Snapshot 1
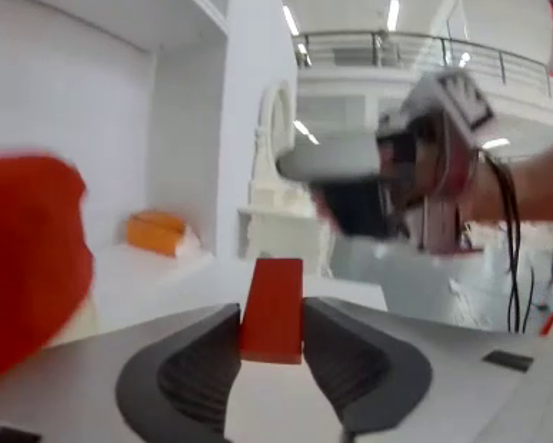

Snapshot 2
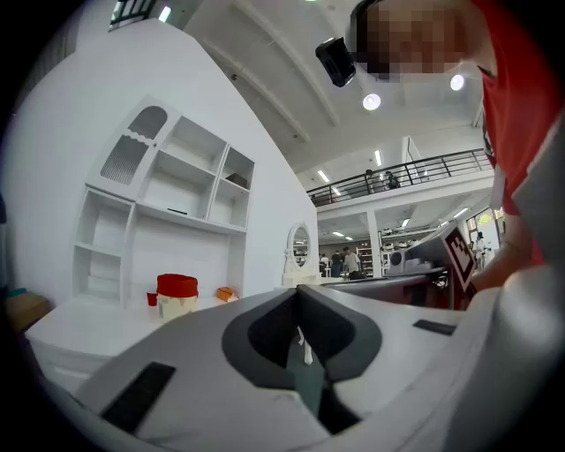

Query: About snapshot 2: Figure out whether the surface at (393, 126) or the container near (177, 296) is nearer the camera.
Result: The container near (177, 296).
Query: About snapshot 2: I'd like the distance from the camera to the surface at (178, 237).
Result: 71.7cm.
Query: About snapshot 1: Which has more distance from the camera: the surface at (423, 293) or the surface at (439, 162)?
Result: The surface at (423, 293).
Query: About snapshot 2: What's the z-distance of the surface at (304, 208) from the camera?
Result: 206.4cm.
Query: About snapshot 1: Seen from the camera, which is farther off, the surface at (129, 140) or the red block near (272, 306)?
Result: The surface at (129, 140).
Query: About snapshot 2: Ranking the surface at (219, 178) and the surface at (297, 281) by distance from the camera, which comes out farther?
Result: The surface at (297, 281).
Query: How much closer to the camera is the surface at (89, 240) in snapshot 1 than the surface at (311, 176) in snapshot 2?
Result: 436.1cm.
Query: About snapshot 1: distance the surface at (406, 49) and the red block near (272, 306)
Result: 408.0cm.
